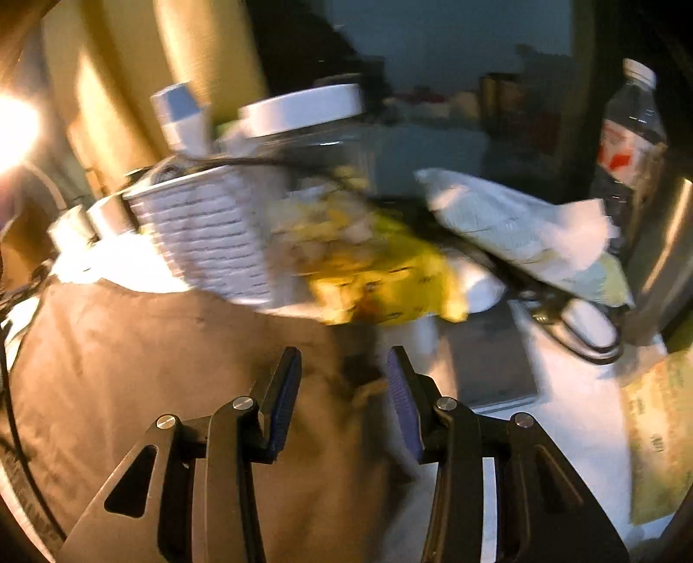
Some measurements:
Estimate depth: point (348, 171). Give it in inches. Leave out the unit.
4.7
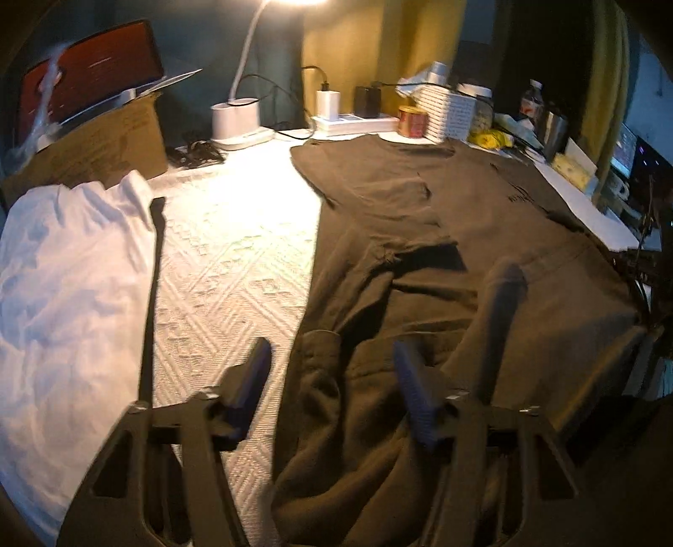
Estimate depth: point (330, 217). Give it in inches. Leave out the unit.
9.1
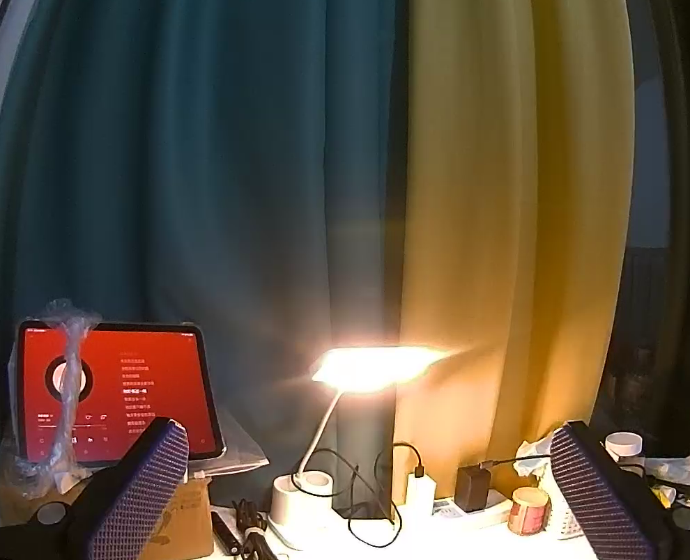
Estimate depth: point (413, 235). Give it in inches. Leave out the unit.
21.5
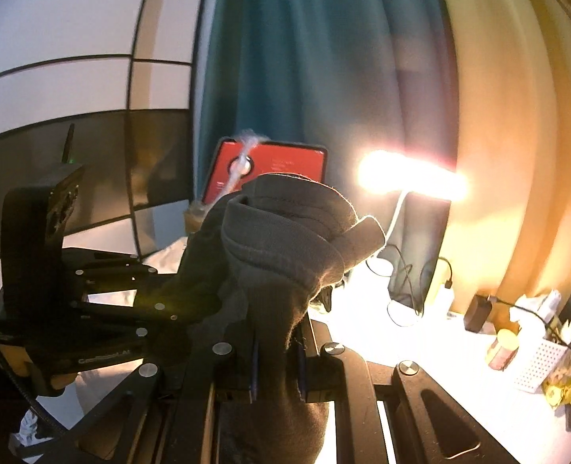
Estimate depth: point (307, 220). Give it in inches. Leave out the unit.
4.5
